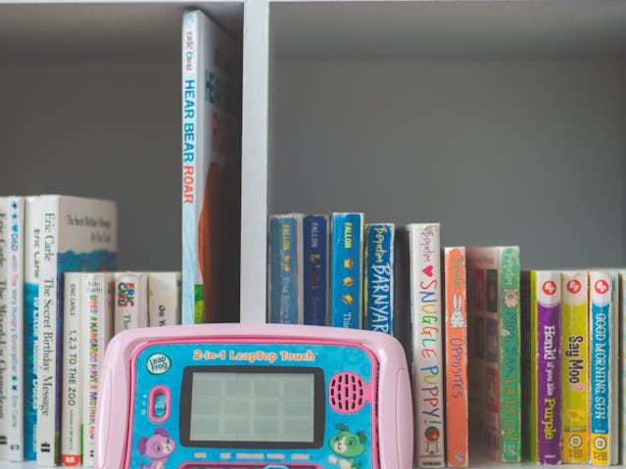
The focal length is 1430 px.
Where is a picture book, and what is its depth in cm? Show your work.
Pixel: (211, 171)
Opposite edges: (209, 17), (211, 321)
Span in the image = √((211 - 209)² + (321 - 17)²) = 304 px
True span ≈ 20.5 cm
Distance from the camera = focal length · true span / span in the image = 1430 · 20.5 / 304 = 96.4 cm
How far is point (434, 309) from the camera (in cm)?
92.5
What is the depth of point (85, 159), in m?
1.172
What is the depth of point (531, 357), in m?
0.941
